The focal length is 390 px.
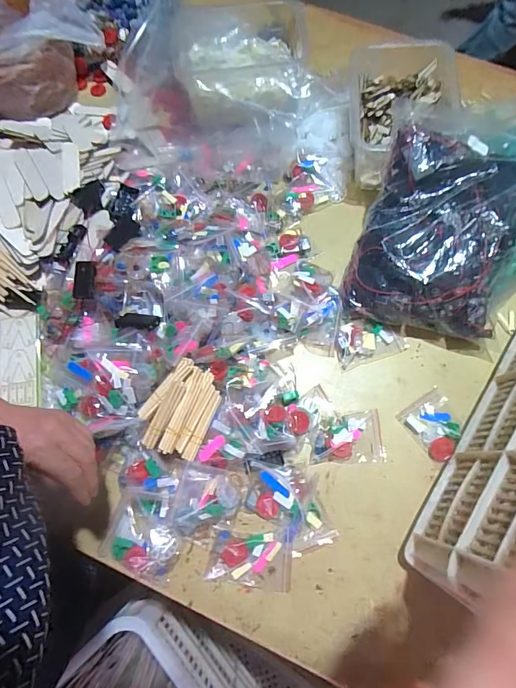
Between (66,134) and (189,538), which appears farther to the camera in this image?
(66,134)

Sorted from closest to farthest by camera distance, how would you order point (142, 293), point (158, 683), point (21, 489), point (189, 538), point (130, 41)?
point (21, 489), point (189, 538), point (142, 293), point (158, 683), point (130, 41)

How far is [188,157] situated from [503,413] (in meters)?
0.68

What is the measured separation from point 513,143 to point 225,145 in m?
0.49

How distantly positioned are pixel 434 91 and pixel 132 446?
2.595 feet

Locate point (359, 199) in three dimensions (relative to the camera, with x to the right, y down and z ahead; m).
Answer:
(0.196, -0.277, 0.729)

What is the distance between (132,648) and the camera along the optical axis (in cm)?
68.1

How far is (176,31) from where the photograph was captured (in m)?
0.74

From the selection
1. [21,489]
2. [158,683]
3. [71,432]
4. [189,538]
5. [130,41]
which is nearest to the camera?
[21,489]

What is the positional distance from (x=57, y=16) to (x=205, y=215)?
0.51 meters

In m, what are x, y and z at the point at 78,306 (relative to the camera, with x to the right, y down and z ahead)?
(-0.285, -0.060, 0.631)

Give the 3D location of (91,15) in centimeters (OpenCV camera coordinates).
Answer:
(-35.6, -70.5, 83.5)

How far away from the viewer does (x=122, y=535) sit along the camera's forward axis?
1.765ft

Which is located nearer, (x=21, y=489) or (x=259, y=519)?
(x=21, y=489)

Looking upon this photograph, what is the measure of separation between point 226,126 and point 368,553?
2.428ft

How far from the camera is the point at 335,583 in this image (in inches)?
20.90

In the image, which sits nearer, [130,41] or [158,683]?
[158,683]

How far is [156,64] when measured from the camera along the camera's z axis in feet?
2.61

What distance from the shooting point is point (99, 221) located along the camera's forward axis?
25.33 inches

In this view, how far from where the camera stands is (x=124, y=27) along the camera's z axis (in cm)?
82.1

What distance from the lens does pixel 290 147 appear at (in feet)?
2.36

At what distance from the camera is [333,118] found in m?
0.75

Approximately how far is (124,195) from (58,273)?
0.17m
